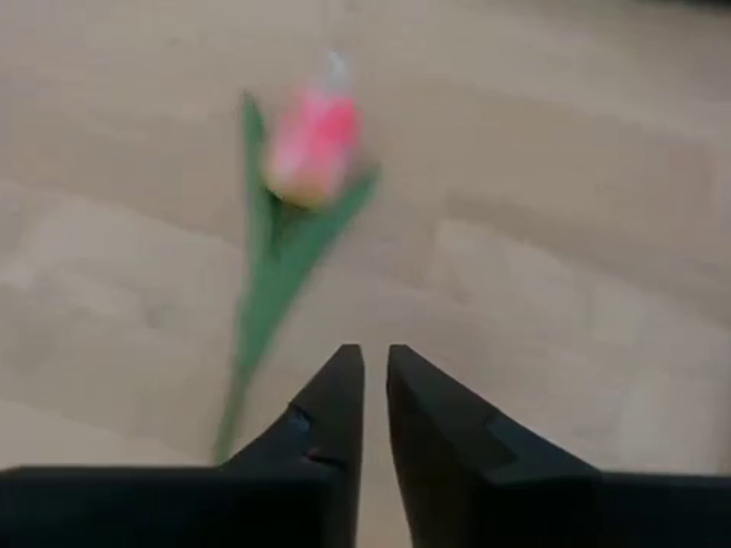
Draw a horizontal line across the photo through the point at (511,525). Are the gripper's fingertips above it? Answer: Yes.
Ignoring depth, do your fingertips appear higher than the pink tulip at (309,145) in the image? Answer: No.
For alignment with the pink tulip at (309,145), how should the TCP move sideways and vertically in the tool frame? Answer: Slide 1.8 cm to the left and 3.7 cm up.
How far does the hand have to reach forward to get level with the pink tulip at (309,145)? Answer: 9.1 cm more.
